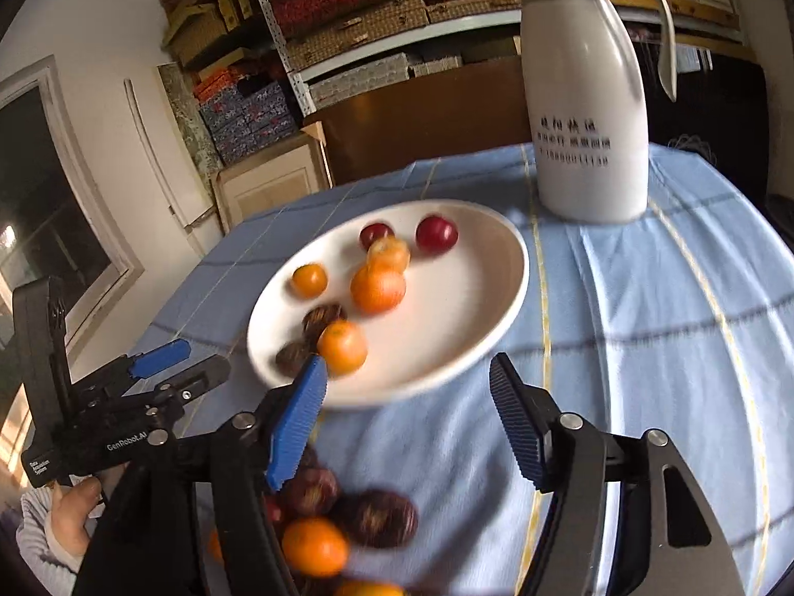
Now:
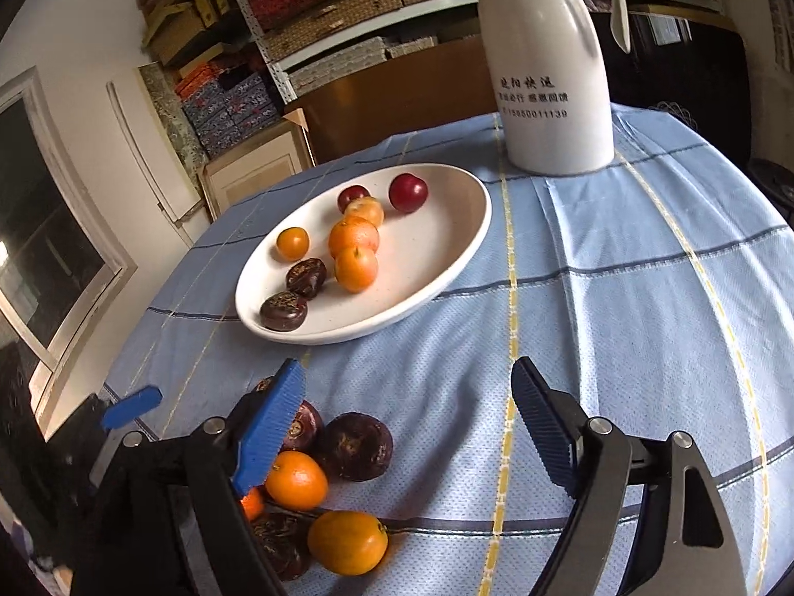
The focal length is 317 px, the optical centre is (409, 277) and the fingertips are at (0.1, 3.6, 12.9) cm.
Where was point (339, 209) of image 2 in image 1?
[361, 246]
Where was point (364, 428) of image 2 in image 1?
[389, 507]
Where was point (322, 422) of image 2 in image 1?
[343, 488]
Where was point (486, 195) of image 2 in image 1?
[522, 247]
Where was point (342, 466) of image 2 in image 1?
[365, 539]
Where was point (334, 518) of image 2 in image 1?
[360, 591]
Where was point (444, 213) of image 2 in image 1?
[475, 262]
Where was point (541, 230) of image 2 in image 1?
[576, 289]
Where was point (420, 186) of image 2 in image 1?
[450, 230]
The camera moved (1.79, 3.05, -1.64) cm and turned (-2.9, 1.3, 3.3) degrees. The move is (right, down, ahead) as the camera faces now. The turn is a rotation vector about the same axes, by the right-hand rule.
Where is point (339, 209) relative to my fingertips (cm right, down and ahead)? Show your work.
In image 1: (361, 246)
Lens distortion: too large to triangulate
Depth by eye ≈ 34.6 cm
Right of the camera ≈ -8.0 cm
Down from the camera ≈ -7.8 cm
From the fingertips = (right, down, depth) - fingertips = (-8.0, -7.8, 34.6) - (0.1, 3.6, 12.9) = (-8.1, -11.4, 21.7) cm
Between the fingers? no
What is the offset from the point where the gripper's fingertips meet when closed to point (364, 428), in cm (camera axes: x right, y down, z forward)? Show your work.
In image 1: (389, 507)
Lens distortion: too large to triangulate
Depth by eye ≈ 15.4 cm
Right of the camera ≈ -2.4 cm
Down from the camera ≈ 8.0 cm
From the fingertips = (right, down, depth) - fingertips = (-2.4, 8.0, 15.4) - (0.1, 3.6, 12.9) = (-2.5, 4.4, 2.5) cm
Between the fingers? no
